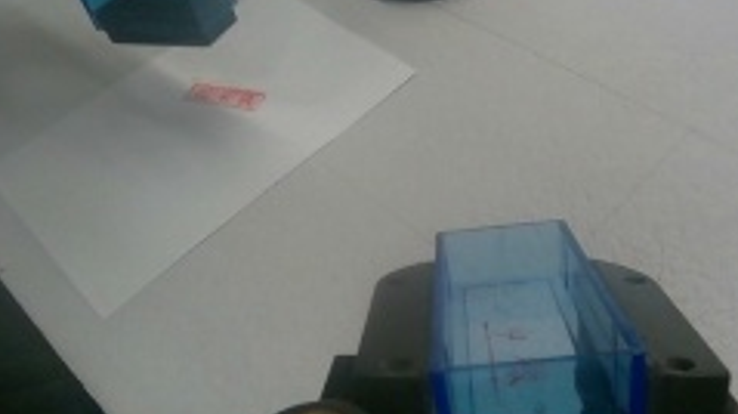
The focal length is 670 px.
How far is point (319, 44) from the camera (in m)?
0.285
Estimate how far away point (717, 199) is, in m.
0.215
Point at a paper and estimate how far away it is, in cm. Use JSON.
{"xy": [165, 152], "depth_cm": 26.2}
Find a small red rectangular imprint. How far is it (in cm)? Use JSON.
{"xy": [217, 94], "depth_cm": 27.7}
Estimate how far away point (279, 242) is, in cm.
23.0
